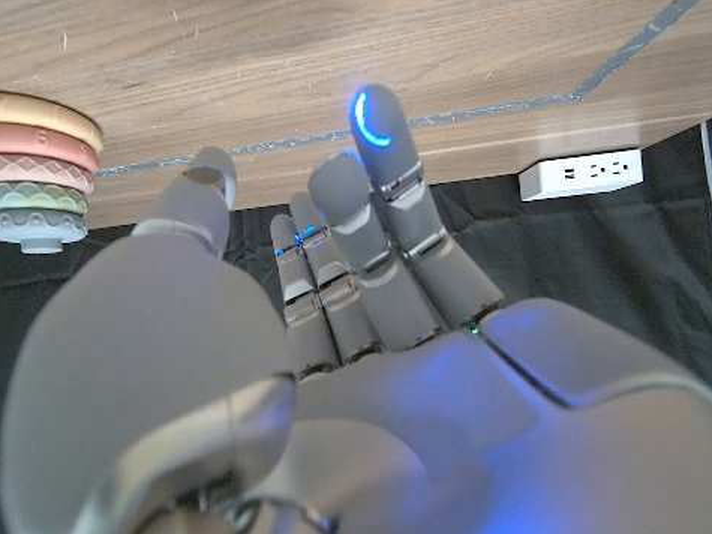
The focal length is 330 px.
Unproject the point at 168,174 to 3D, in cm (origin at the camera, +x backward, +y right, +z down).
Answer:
(-38.5, -22.8, -10.2)

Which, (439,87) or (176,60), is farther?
(439,87)

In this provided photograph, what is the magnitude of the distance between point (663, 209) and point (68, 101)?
772 mm

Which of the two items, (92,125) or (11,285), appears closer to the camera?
(92,125)

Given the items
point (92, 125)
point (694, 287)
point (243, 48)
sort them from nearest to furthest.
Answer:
1. point (243, 48)
2. point (92, 125)
3. point (694, 287)

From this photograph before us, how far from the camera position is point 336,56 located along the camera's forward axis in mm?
223

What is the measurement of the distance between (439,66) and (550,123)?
0.20 meters

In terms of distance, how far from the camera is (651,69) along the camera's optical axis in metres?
0.30

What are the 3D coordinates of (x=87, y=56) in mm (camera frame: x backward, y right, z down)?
(-187, -161, -116)

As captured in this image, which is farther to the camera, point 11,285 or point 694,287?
point 11,285

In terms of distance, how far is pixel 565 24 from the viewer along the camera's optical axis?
0.23 m

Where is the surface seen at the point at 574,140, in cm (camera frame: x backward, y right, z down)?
(-45.7, 27.5, -14.7)

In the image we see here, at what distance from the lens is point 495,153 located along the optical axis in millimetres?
474

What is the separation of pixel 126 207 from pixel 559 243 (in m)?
0.71

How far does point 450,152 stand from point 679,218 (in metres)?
0.41

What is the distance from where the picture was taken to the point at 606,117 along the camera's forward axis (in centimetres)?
39.4

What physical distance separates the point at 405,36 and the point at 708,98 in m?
0.36

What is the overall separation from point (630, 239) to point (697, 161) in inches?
5.36

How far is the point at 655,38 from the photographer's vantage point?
10.24 inches

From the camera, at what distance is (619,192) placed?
0.58 m

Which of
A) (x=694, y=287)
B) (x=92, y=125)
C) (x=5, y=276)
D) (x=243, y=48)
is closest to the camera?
(x=243, y=48)

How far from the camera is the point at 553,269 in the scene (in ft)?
1.95

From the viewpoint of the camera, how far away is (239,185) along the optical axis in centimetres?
45.9
